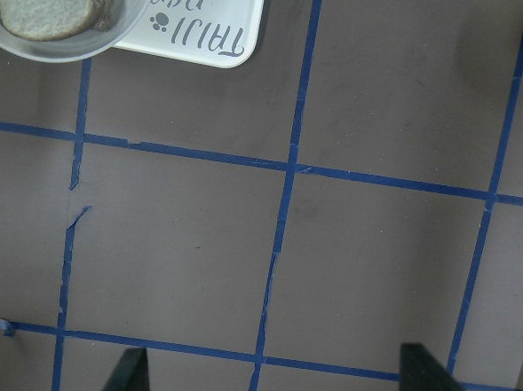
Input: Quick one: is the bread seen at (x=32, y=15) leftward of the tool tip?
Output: yes
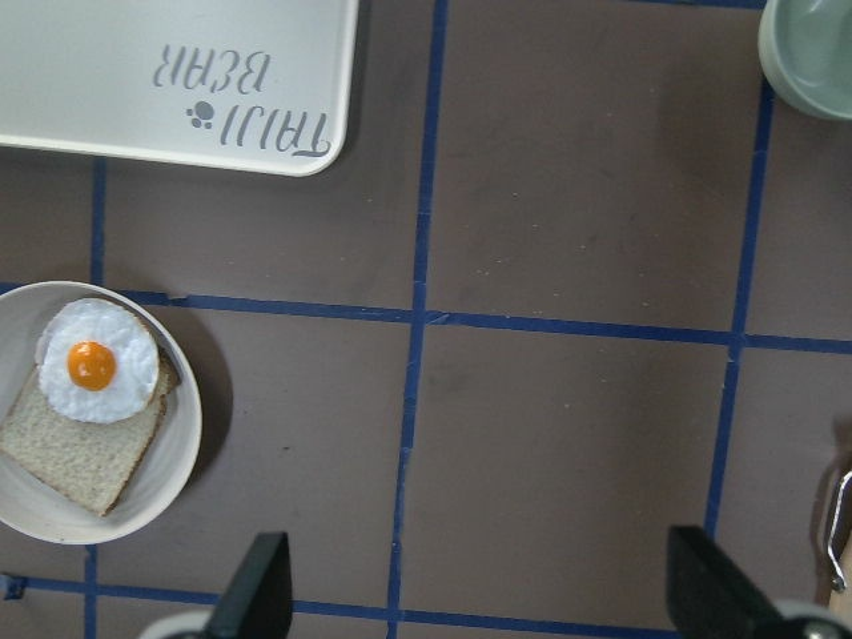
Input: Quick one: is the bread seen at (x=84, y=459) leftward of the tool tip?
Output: yes
